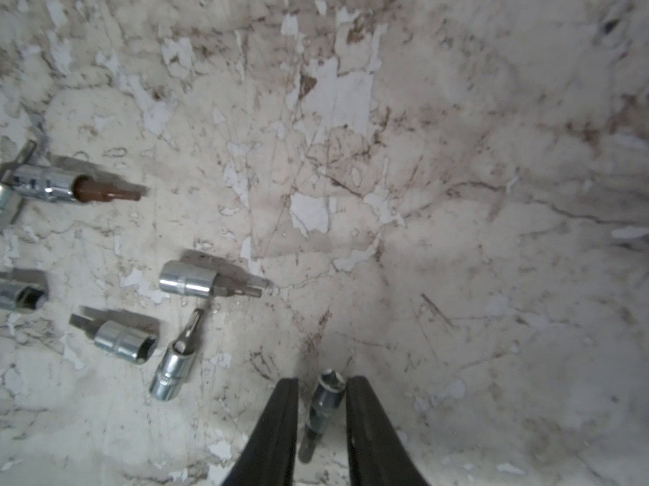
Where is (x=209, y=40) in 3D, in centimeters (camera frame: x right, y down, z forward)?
(-3.7, -6.2, 8.7)

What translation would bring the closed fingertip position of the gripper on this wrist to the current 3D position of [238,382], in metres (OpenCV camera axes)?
(-0.030, 0.000, 0.008)

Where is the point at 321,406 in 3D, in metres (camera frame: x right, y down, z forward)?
(-0.001, 0.053, 0.096)

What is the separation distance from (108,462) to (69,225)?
0.308 feet

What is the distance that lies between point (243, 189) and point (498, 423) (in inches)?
4.71

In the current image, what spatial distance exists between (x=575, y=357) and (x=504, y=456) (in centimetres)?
4.2

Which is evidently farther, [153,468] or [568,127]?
[153,468]

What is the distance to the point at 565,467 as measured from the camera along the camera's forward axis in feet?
0.333

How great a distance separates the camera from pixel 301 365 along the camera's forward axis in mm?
101

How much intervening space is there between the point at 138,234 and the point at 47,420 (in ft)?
0.292

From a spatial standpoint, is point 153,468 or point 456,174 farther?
point 153,468

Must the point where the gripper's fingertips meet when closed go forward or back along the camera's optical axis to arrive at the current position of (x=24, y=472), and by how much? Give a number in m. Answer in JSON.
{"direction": "forward", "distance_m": 0.021}

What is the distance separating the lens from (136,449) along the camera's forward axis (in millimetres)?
111

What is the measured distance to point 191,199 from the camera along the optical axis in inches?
3.73

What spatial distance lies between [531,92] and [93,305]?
0.167 meters

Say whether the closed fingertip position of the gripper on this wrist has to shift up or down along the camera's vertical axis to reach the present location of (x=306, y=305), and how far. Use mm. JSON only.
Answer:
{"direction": "up", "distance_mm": 29}

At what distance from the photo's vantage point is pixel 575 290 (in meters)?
0.092

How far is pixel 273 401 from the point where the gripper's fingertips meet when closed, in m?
0.019

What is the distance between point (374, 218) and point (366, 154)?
2.0 cm

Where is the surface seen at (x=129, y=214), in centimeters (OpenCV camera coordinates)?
(-7.1, -1.0, 9.7)

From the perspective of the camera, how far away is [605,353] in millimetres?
95

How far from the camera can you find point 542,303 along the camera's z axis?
9.4cm

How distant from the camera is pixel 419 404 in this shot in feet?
0.332

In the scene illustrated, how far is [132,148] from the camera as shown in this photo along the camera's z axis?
0.093 m
